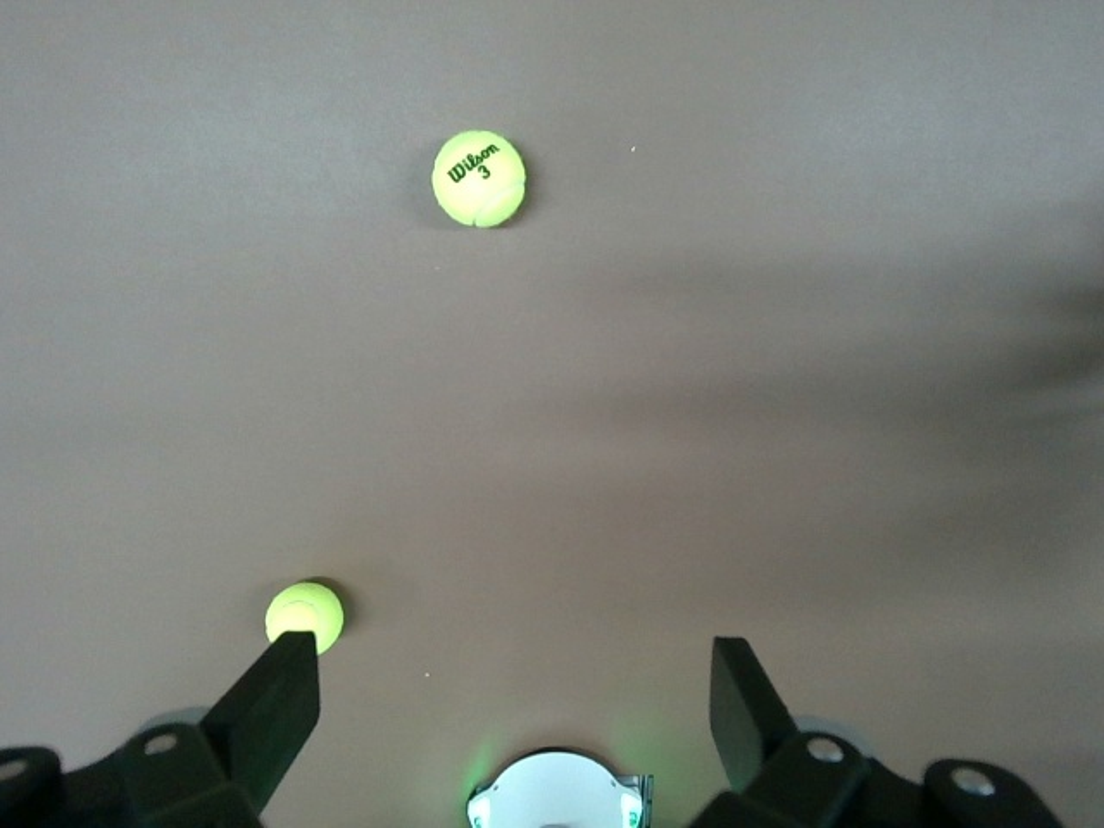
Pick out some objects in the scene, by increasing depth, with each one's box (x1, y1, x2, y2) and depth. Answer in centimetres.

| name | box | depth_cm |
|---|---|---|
| yellow tennis ball | [431, 131, 526, 228] | 47.0 |
| yellow tennis ball | [266, 581, 343, 656] | 59.2 |

